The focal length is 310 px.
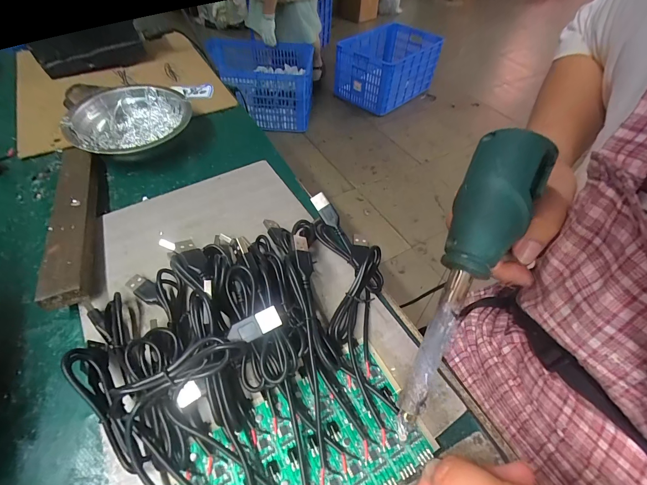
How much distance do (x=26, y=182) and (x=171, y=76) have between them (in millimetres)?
239

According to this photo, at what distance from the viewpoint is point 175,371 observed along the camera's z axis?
17.3 centimetres

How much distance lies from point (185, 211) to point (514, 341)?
312mm

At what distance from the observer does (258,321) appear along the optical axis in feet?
0.608

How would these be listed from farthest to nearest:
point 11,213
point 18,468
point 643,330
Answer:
1. point 11,213
2. point 18,468
3. point 643,330

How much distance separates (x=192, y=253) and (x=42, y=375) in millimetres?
131

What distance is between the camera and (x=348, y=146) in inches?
52.39

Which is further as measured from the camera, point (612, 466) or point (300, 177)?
point (300, 177)

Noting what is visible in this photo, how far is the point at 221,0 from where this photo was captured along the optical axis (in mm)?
971

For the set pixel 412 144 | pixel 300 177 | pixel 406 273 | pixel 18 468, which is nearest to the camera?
pixel 18 468

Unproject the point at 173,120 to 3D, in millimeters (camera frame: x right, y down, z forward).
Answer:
(-177, -144, 369)

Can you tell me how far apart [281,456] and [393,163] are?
1299mm

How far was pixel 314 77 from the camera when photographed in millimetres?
1215

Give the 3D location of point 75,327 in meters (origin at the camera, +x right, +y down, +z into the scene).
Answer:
(-0.187, 0.064, 0.235)

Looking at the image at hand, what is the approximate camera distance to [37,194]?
0.312 m

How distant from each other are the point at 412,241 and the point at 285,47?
2.550 feet

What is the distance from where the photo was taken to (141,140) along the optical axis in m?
0.360

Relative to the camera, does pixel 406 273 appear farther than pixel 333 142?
No

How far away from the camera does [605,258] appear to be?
0.592 feet

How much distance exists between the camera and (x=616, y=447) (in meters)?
0.189

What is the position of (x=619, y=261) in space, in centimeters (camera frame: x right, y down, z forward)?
(16.0, 1.0, 17.0)

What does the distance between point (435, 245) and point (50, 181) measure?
108.9cm

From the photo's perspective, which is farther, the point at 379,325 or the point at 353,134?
the point at 353,134
